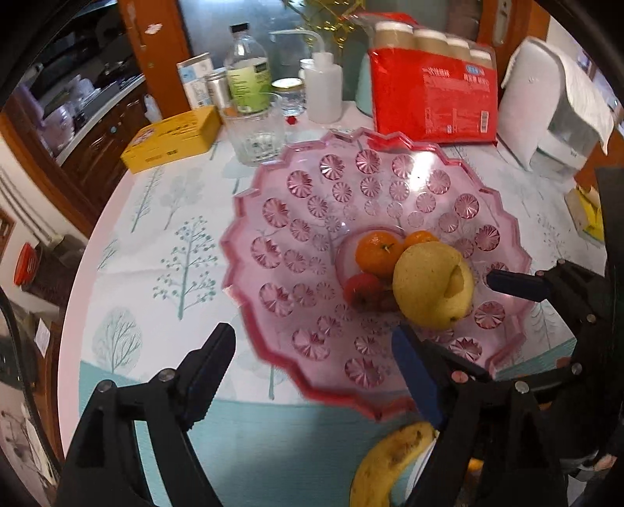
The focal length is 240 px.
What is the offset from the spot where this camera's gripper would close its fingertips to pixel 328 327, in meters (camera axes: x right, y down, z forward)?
(0.014, 0.015, 0.054)

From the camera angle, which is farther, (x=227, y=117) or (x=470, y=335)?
(x=227, y=117)

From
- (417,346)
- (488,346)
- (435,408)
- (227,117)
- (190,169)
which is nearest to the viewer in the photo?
(435,408)

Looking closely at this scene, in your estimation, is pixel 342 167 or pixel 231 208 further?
pixel 231 208

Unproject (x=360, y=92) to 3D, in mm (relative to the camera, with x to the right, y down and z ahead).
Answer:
(92, -317, 352)

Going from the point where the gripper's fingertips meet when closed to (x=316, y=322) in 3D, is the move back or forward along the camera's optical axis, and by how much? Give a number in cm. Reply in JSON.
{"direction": "forward", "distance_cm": 5.3}

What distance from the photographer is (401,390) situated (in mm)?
131

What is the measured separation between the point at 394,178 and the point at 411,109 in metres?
0.124

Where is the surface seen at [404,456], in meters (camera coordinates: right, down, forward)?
(0.071, 0.146, 0.128)

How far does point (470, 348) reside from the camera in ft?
0.486

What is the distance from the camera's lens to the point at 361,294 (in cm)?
19.1

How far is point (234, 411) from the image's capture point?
17.7 cm

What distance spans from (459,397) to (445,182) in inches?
9.50

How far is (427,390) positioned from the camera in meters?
0.072

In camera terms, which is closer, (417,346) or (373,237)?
(417,346)

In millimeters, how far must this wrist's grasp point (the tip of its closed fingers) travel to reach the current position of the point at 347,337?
63

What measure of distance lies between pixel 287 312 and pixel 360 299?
6.1 centimetres

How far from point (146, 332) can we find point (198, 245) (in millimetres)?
118

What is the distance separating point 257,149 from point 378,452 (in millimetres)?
363

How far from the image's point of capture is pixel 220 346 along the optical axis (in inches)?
3.78

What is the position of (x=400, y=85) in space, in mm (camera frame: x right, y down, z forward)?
(120, -237, 237)

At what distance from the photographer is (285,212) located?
22.5 centimetres

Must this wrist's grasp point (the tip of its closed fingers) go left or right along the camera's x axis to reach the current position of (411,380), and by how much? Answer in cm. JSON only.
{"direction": "right", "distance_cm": 4.3}

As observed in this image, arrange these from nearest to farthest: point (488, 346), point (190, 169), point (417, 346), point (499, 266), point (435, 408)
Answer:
point (435, 408) < point (417, 346) < point (488, 346) < point (499, 266) < point (190, 169)

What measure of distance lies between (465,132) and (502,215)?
212 mm

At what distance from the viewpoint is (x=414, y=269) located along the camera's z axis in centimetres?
15.8

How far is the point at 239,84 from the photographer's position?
301mm
